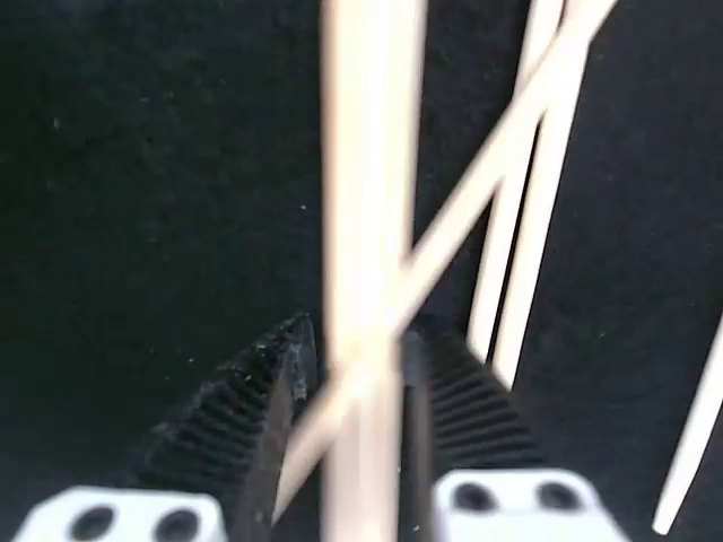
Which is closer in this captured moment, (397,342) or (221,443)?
(221,443)

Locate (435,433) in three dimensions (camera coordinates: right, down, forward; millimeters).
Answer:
(14, 30, 90)

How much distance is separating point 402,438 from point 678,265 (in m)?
0.078

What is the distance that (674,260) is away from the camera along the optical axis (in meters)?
0.120

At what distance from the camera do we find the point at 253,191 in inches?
4.28

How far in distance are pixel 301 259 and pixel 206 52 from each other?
4.6cm

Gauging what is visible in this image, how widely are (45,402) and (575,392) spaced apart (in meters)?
0.131

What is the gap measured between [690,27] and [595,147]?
0.029 metres

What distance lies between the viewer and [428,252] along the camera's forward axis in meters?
0.115

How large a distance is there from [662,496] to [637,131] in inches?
4.10

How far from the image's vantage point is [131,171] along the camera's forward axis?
0.348 ft

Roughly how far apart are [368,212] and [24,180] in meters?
0.071

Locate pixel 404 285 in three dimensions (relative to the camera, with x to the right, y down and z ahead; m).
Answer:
(0.011, 0.005, 0.116)

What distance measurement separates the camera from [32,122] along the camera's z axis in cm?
10.2

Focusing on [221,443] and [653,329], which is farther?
[653,329]

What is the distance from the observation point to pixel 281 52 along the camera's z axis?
100 millimetres

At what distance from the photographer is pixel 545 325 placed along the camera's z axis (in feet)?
0.408

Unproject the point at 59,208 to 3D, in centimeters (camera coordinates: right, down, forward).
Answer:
(-6.2, -1.2, 10.8)

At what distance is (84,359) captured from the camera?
121 millimetres

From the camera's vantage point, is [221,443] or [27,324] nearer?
[221,443]

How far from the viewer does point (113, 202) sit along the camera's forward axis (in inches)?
4.26
